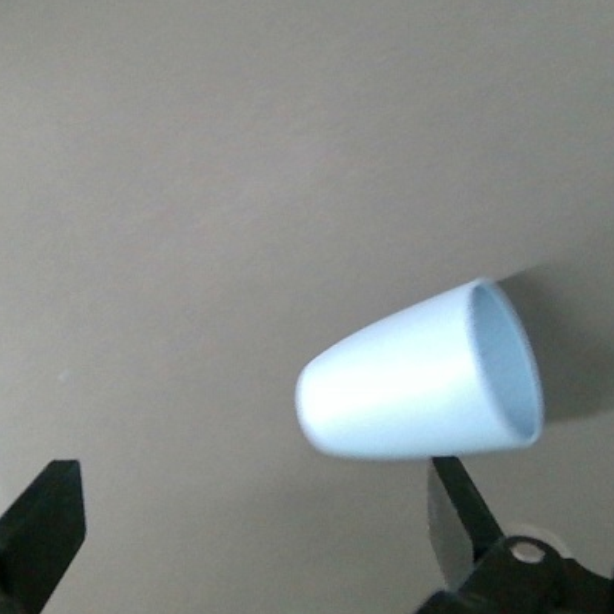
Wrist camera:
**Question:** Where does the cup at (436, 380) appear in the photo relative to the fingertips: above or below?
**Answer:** above

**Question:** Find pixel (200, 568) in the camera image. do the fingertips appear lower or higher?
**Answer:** higher

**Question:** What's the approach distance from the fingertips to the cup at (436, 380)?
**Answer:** 9.3 centimeters

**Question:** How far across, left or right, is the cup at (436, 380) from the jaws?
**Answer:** 7.1 centimeters to the right

